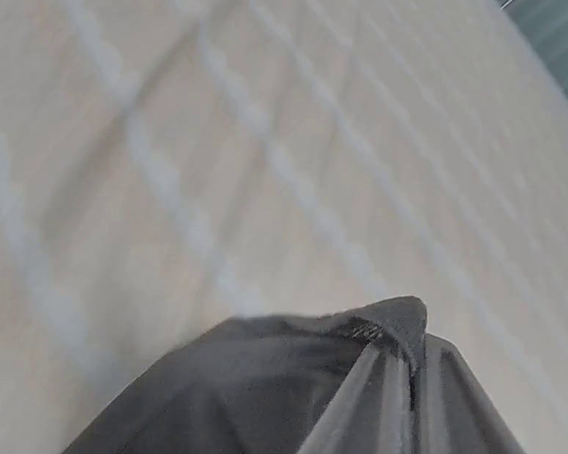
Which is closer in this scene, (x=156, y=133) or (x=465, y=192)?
(x=156, y=133)

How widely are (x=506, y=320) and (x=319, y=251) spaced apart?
0.657 ft

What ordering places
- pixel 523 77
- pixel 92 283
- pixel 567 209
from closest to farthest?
pixel 92 283 < pixel 567 209 < pixel 523 77

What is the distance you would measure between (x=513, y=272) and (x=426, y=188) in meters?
0.14

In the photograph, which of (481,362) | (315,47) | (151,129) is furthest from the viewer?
(315,47)

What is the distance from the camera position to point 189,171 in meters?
0.21

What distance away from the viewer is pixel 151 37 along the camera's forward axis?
0.23 m

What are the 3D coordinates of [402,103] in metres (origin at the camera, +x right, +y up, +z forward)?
(0.115, 0.122, 0.352)

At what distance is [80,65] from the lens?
0.20 m

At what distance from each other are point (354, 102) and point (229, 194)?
15.4cm

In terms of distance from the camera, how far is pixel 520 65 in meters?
0.70

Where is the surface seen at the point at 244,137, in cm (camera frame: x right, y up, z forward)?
(-2.6, 5.5, 24.1)

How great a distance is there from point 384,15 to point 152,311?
41.4 centimetres

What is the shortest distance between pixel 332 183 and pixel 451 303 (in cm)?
13.3

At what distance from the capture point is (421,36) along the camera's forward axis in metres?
0.45

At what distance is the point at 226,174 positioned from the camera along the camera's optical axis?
225 millimetres

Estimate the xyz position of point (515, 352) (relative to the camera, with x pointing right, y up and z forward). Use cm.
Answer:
(19.6, -12.2, 29.5)

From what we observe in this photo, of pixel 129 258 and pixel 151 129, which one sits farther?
pixel 151 129

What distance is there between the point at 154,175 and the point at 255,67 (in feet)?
0.38

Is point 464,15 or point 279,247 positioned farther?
point 464,15

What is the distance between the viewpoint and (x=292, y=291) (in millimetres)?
220

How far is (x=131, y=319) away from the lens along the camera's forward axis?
0.17 meters

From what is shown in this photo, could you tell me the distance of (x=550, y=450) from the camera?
266 millimetres
